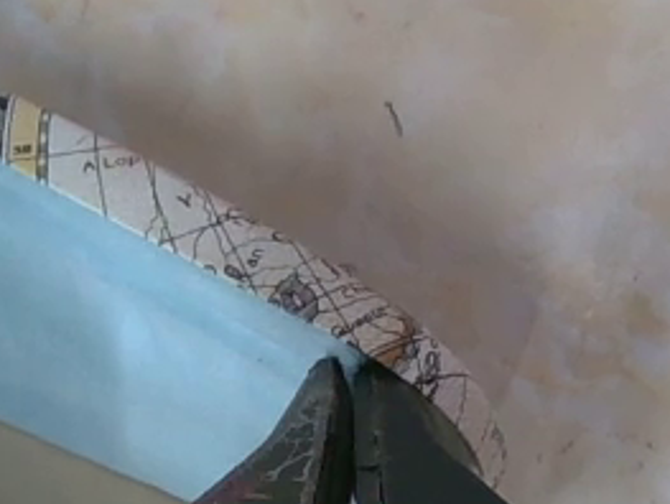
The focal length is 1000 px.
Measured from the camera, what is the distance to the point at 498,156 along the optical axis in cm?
18.2

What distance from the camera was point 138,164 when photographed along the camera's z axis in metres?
0.157

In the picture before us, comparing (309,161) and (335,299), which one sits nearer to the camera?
(335,299)

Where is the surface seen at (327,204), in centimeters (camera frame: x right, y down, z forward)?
(-0.1, -0.9, 19.5)

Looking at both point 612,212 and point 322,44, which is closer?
point 612,212

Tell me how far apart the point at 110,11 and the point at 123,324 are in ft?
0.240

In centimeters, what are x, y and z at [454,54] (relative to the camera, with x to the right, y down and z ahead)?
(2.2, -3.7, 18.5)

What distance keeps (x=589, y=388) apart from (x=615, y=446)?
0.011 meters

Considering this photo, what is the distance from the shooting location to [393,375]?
133mm

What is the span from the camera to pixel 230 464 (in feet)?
0.585

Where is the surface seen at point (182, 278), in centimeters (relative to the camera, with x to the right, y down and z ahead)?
(-2.4, 0.4, 16.2)

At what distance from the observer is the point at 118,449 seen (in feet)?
0.622

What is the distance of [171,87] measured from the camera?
0.208 meters

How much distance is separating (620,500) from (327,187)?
7.9cm

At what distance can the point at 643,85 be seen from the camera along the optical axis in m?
0.172

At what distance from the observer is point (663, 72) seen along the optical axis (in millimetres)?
171

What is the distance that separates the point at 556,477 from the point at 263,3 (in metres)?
0.108

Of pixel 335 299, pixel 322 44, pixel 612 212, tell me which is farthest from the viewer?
pixel 322 44

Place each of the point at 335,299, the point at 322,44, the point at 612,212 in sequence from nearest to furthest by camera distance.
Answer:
1. the point at 335,299
2. the point at 612,212
3. the point at 322,44

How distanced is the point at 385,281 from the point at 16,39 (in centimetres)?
10.2

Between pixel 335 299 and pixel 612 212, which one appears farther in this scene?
pixel 612 212

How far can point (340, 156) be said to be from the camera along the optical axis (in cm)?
19.4
